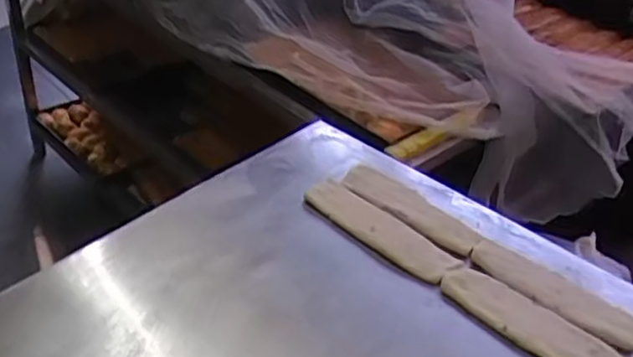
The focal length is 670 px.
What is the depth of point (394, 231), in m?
0.840
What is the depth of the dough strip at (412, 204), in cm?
88.4
